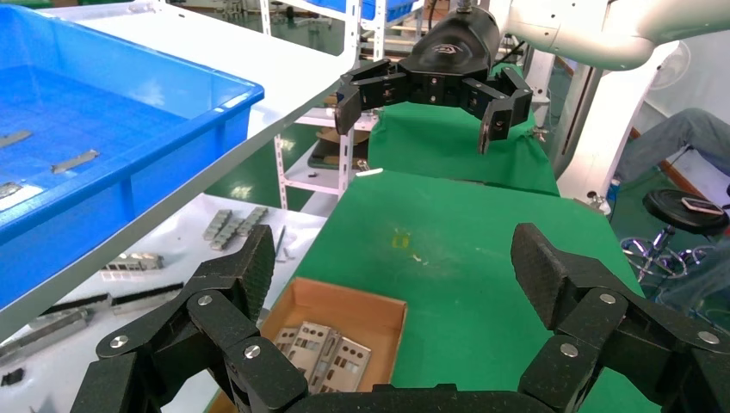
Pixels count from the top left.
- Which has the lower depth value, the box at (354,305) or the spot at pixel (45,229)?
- the spot at pixel (45,229)
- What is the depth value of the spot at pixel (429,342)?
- 548 millimeters
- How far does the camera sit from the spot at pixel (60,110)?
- 422 millimeters
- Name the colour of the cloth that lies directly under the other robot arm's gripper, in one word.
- Green
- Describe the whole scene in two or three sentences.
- A black gripper is seen from its own camera, above a green-covered work surface, with a second black gripper on a white robot arm facing it. On the left, a large blue plastic bin sits on a white shelf, with metal-looking parts on a white surface below, and an open cardboard box holds several grey parts. Part of a seated person and a black stool are visible on the right.
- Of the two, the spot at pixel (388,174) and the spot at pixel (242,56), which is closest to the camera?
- the spot at pixel (242,56)
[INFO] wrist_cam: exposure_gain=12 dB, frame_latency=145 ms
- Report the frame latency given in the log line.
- 145 ms
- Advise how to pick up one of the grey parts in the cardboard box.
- Grip one part by its sides and lift straight up, clear of the box walls.
